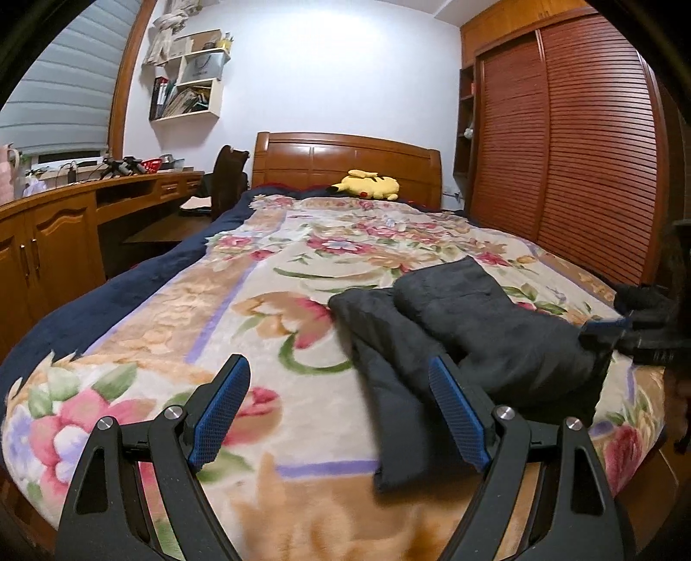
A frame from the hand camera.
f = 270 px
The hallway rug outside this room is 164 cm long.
please estimate depth for the yellow plush toy at (x=366, y=185)
Measure in m.
1.60 m.

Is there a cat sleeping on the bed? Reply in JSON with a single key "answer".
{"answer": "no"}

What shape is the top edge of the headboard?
A gently curved arch

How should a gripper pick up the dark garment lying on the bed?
Pinch a raised fold of the fabric and lift slowly so it doesn't drag the bedding along.

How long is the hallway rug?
The hallway rug is 164 cm long.

